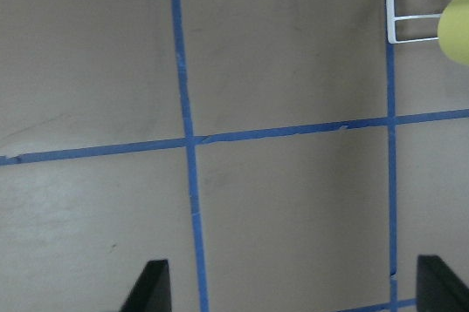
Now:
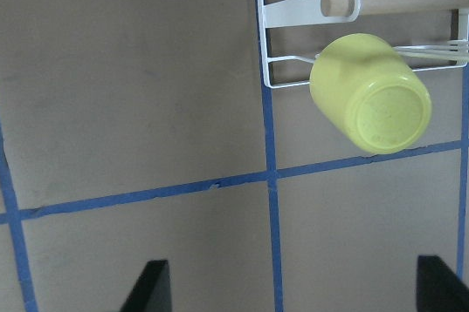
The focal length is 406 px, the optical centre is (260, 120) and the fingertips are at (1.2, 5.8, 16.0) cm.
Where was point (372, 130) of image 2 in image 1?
out of view
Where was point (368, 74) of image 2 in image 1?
out of view
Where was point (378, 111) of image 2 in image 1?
out of view
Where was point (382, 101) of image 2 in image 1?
out of view
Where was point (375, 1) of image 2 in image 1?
out of view
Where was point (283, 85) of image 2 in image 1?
[405, 41]
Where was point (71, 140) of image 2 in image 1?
[235, 82]
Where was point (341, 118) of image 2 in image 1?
out of view
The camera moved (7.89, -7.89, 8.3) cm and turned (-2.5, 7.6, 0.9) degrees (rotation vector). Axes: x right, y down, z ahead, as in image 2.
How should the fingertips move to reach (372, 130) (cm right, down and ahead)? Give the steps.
Match in image 1: out of view, so can't triangulate
Depth by eye ~ 26.2 cm
Right of the camera = (x - centre x) * depth / focal length = (372 - 260) * 26.2 / 406 = 7.2 cm
Down from the camera = (y - centre y) * depth / focal length = (130 - 120) * 26.2 / 406 = 0.6 cm
From the fingertips = (right, down, depth) - fingertips = (7.2, 0.6, 26.2) - (1.2, 5.8, 16.0) = (6.0, -5.2, 10.2) cm
Between the fingers? no
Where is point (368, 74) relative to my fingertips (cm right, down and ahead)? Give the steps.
Match in image 1: out of view, so can't triangulate
Depth by eye ~ 26.0 cm
Right of the camera = (x - centre x) * depth / focal length = (368 - 260) * 26.0 / 406 = 6.9 cm
Down from the camera = (y - centre y) * depth / focal length = (74 - 120) * 26.0 / 406 = -2.9 cm
From the fingertips = (right, down, depth) - fingertips = (6.9, -2.9, 26.0) - (1.2, 5.8, 16.0) = (5.7, -8.7, 10.0) cm
Between the fingers? no
